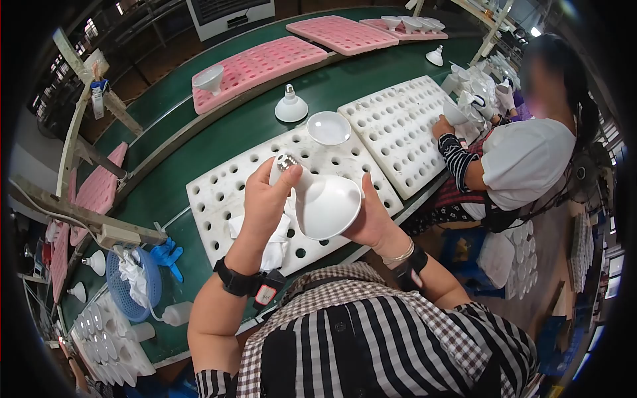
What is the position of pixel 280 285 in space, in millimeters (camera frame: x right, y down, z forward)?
(-57, 128, 277)

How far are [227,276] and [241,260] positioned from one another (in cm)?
3.7

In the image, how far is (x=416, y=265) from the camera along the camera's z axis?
11.70 inches

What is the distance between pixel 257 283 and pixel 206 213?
347 mm

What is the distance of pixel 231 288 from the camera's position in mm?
249

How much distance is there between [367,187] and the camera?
291 millimetres

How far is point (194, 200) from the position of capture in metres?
0.527

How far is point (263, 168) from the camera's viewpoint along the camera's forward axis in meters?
0.267

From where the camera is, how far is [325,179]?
0.296m

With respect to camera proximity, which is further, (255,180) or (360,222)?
(360,222)

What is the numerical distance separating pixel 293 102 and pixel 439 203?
633 mm

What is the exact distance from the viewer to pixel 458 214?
61.5cm

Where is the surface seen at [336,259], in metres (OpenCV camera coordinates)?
(0.048, 0.165, 0.533)

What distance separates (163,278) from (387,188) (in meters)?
0.772

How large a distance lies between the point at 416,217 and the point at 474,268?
486mm

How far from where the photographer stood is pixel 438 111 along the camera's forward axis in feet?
2.192

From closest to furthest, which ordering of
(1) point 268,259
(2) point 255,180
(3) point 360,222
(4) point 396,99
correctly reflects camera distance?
(2) point 255,180, (3) point 360,222, (1) point 268,259, (4) point 396,99

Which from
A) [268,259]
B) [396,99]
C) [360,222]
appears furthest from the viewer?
[396,99]

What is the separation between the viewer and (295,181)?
0.258 meters

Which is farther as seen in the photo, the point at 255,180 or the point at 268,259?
the point at 268,259

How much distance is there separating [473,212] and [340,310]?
58.6 centimetres

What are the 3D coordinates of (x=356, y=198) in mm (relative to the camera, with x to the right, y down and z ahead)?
(56, 0, 300)
